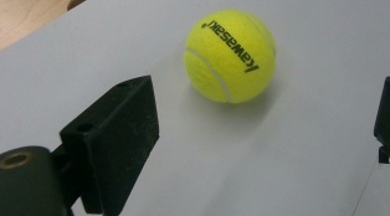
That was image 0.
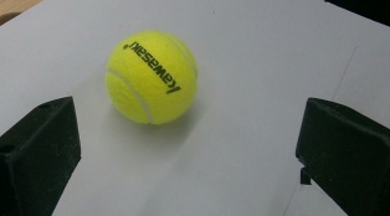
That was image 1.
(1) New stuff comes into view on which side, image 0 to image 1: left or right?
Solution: right
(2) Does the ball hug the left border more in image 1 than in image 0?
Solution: yes
